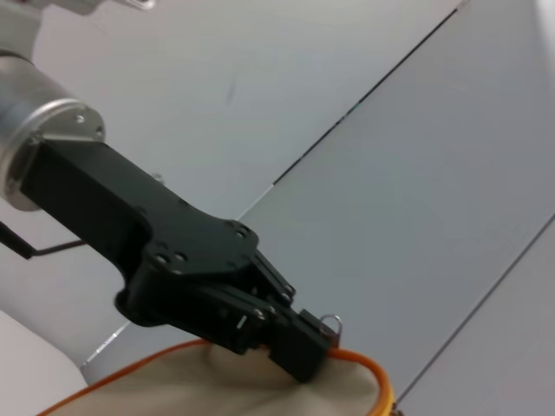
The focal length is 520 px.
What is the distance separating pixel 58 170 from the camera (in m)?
0.229

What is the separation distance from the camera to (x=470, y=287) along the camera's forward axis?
1.988 feet

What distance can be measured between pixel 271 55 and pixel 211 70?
0.326 feet

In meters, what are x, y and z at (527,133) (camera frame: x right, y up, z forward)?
(0.321, 0.100, 0.697)

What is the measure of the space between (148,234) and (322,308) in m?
0.495

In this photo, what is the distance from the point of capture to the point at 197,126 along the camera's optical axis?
2.498 ft

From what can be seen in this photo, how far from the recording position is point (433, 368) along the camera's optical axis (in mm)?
571

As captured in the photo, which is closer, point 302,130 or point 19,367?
point 19,367

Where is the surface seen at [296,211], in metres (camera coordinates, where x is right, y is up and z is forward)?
(0.020, -0.004, 0.803)

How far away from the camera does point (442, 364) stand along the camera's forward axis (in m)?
0.569

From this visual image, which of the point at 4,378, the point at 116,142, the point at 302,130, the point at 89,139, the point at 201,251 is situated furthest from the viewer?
the point at 302,130

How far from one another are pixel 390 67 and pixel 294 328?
781 mm

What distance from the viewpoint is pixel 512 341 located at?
552mm

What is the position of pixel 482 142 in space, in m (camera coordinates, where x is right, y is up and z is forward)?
(0.272, 0.091, 0.722)

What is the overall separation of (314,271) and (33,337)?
1.259 feet

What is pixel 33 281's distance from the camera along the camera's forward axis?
28.64 inches

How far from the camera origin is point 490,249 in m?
0.623

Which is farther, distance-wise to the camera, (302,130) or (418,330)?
(302,130)

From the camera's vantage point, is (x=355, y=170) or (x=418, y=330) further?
(x=355, y=170)

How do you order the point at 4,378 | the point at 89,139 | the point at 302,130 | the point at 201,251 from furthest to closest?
the point at 302,130 → the point at 4,378 → the point at 89,139 → the point at 201,251

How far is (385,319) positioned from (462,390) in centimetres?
11.9

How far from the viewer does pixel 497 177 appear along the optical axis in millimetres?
677

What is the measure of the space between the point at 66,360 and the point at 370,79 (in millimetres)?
642
